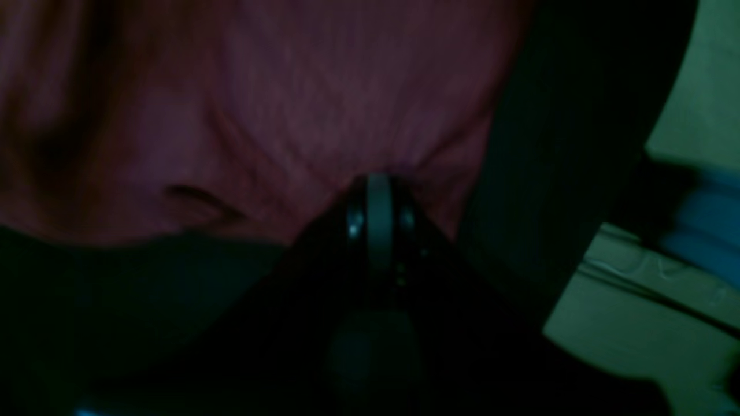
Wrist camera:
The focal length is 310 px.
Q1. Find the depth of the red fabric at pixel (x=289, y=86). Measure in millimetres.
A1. 131 millimetres

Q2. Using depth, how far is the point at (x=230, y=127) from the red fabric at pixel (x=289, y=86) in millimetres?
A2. 31 millimetres

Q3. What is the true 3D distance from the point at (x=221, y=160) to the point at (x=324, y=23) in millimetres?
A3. 71 millimetres

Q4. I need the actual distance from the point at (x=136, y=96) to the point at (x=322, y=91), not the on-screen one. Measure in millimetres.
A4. 80 millimetres

